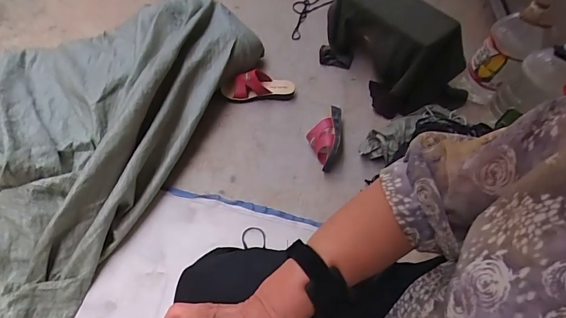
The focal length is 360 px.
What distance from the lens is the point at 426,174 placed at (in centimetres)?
31.7

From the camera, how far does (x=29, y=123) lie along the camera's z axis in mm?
837

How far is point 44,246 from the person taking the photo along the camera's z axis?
75.5 centimetres

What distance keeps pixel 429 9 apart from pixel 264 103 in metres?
0.583

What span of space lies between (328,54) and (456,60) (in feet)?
1.445

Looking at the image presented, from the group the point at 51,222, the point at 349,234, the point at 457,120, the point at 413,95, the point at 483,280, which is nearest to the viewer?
the point at 483,280

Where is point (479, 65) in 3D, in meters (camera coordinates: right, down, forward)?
(0.655, -0.312, 1.208)

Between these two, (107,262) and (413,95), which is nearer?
(107,262)

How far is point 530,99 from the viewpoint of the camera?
106.6 cm

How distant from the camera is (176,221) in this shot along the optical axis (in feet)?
2.963

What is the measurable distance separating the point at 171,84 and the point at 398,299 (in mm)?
814

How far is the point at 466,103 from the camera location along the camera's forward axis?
1.283 meters

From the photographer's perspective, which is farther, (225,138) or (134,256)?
(225,138)

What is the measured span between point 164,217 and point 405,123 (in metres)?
0.724

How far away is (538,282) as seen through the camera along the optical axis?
0.198 m

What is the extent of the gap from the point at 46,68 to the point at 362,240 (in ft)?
3.355

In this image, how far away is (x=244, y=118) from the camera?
3.734 feet

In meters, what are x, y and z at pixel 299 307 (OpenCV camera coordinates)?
(0.014, 0.132, 0.320)

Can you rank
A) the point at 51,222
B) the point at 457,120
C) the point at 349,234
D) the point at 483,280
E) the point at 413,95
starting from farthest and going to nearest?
1. the point at 413,95
2. the point at 457,120
3. the point at 51,222
4. the point at 349,234
5. the point at 483,280

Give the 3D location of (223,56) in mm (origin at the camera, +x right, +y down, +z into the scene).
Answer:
(-186, -319, 1127)

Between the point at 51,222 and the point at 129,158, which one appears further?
the point at 129,158

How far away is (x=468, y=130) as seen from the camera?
1.047 m

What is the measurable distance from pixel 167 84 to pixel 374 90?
690 mm
